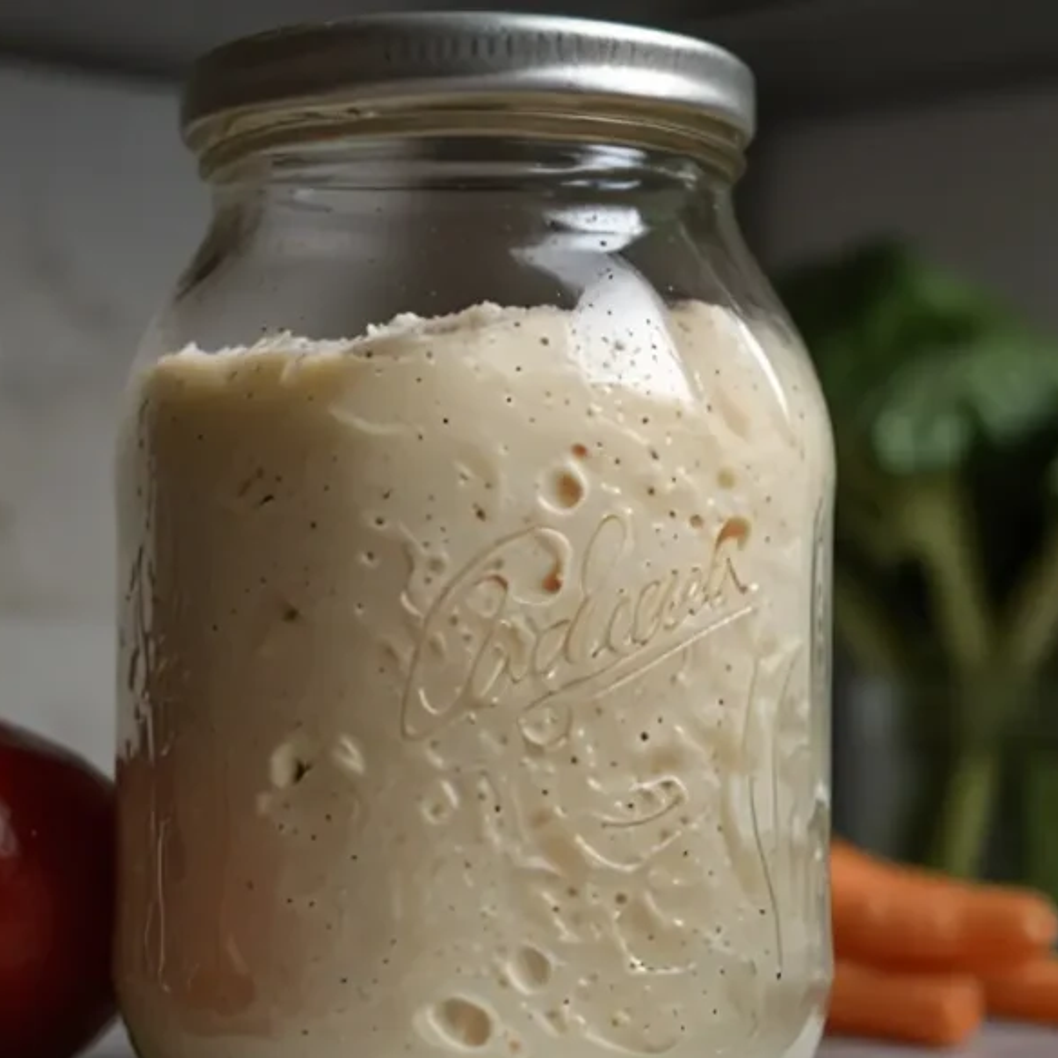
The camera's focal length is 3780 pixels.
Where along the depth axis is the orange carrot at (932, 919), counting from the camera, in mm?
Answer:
691
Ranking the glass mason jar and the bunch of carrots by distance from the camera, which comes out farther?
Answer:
bunch of carrots
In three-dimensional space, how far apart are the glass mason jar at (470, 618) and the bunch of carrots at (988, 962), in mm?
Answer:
203
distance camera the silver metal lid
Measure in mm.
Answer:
528
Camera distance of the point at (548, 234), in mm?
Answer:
548
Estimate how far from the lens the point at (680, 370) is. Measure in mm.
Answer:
534
